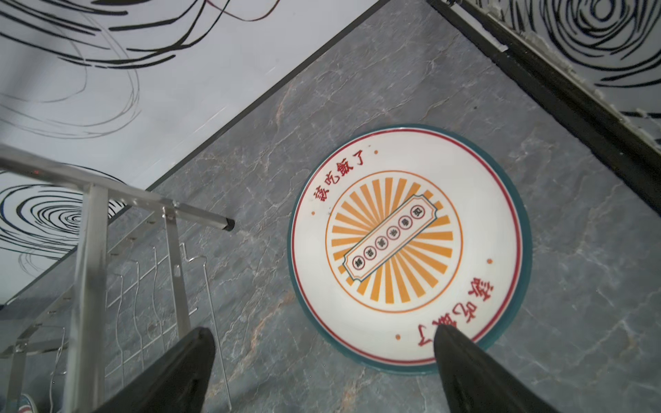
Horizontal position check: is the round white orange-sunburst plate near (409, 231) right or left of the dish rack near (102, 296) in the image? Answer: right
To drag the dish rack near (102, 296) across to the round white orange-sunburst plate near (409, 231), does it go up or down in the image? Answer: up
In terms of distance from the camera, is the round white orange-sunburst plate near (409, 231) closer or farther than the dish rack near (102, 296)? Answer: farther
